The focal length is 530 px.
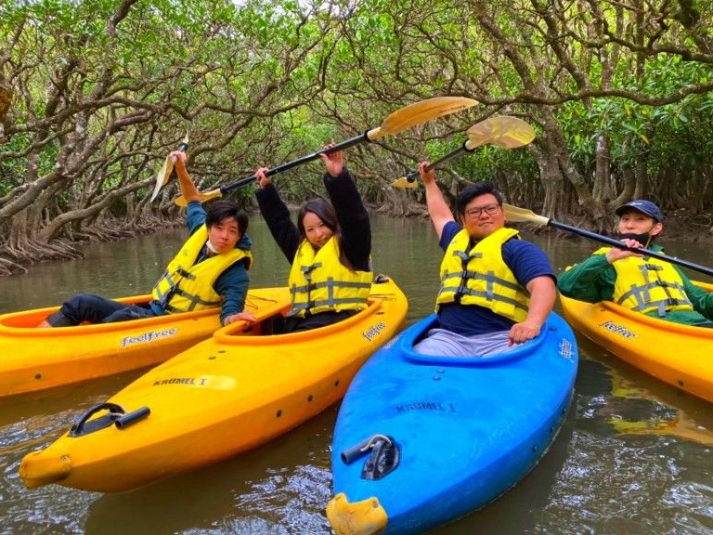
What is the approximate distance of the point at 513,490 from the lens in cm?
214

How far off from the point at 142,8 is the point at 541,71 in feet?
20.6

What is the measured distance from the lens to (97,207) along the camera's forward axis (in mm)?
11698

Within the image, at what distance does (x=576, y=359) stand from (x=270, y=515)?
178 cm

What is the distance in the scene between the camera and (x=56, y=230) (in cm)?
1127

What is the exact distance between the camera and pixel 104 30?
254 inches

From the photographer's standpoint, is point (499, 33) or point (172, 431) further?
point (499, 33)

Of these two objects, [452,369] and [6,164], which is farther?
[6,164]

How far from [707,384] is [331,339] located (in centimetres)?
204

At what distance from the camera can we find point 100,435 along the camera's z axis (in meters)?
2.00

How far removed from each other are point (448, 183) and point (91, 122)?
1264cm

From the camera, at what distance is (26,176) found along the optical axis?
9.82 metres

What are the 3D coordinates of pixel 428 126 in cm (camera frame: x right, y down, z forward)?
(242, -473, 1789)

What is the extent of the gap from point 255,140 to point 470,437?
16.6 meters

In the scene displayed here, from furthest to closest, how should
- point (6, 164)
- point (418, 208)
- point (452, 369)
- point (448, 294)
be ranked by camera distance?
point (418, 208)
point (6, 164)
point (448, 294)
point (452, 369)

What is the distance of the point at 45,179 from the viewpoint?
7.32 metres

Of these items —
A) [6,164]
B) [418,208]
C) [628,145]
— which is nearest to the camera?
[628,145]

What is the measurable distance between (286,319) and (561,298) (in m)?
2.50

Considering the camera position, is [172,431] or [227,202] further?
[227,202]

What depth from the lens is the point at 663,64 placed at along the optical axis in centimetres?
754

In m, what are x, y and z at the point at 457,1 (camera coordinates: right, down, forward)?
(1.38, -3.64, 7.30)

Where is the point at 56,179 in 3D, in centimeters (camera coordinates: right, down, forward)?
(-430, -126, 760)

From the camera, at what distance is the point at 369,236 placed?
3455 mm
